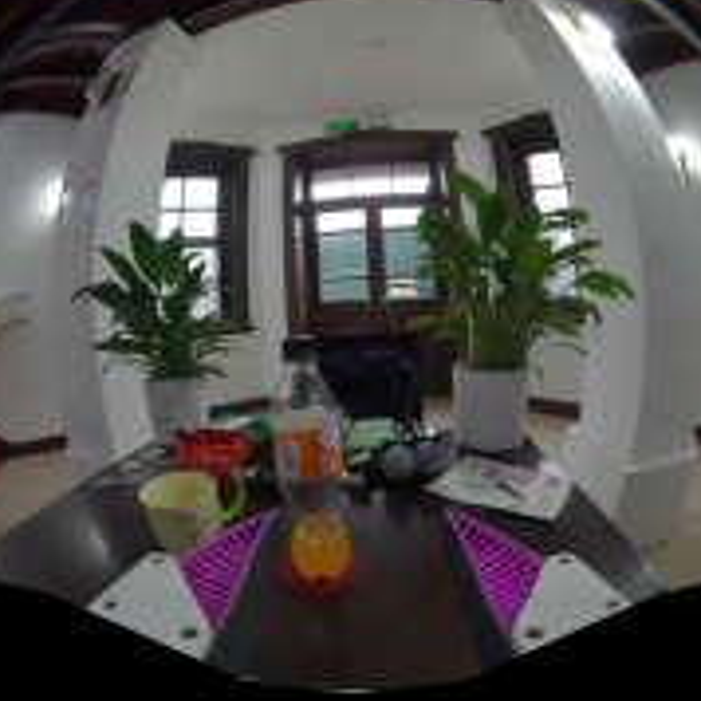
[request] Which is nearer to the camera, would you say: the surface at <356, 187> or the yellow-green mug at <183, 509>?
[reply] yellow-green mug at <183, 509>
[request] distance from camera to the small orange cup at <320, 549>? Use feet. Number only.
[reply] 0.9
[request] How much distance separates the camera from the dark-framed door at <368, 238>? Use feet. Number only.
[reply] 11.7
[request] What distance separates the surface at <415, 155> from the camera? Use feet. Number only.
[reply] 11.0
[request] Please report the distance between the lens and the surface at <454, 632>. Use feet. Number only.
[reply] 0.7
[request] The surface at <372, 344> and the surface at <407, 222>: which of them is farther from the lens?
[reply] surface at <407, 222>
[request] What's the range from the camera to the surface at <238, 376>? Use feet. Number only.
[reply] 11.3
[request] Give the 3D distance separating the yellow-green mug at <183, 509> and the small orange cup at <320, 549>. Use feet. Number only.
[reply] 0.5
